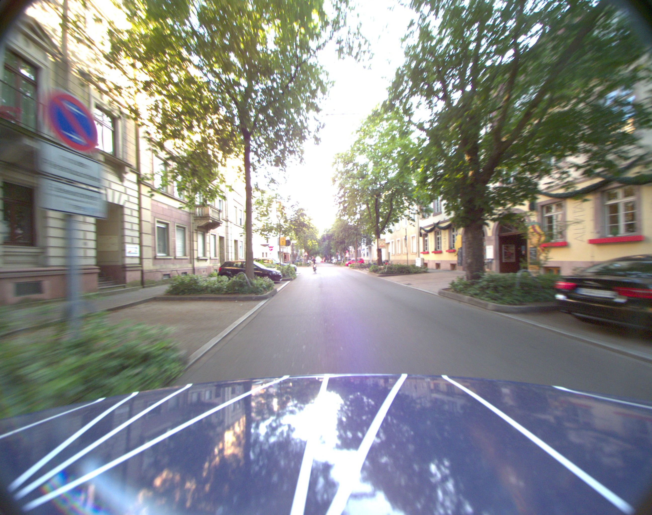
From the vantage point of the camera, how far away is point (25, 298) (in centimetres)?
674

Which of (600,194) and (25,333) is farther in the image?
(600,194)

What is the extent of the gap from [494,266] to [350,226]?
1800cm

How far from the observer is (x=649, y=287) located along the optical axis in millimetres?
3556

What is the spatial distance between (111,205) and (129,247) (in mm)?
1894

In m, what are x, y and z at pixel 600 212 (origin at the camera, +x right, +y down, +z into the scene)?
(10.91, -1.91, 9.15)

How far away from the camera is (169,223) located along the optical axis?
13171mm

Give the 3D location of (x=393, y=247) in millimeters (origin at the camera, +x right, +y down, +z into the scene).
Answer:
(10055, -1884, 34617)

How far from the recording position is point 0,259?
623 centimetres

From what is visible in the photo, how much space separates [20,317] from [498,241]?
21.0m

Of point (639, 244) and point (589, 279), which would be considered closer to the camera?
point (589, 279)

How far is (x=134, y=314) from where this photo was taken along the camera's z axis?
6.92 metres

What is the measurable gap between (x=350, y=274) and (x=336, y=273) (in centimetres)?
145

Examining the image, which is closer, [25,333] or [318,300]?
[25,333]

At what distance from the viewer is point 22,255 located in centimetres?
664

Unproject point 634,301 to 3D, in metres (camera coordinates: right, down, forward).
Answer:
(4.84, 0.65, 3.61)

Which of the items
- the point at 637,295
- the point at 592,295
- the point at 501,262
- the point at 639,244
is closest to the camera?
the point at 637,295

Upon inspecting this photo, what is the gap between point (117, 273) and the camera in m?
9.80

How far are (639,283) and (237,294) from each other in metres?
10.2

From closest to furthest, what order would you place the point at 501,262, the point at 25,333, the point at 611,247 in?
1. the point at 25,333
2. the point at 611,247
3. the point at 501,262

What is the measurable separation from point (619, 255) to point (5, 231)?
792 inches

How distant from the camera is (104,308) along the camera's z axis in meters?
7.27

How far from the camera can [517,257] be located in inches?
576
